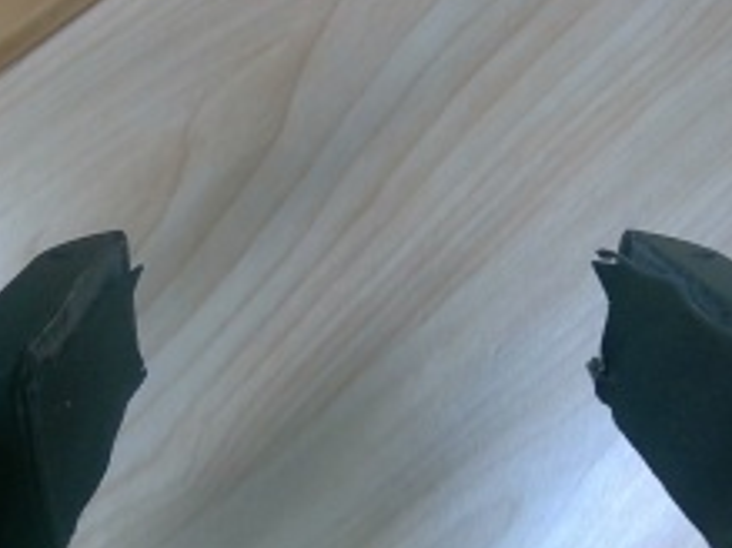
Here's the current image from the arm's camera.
If I'm looking through this camera, how far away is the desk at [369, 115] in centimeters?
Answer:
approx. 20.2 cm
If I'm looking through this camera, how far away is the spot at [58, 48] in centimeters?
Answer:
approx. 20.2 cm
If I'm looking through this camera, how far away is the spot at [442, 389] in centimeters?
Answer:
approx. 18.3 cm
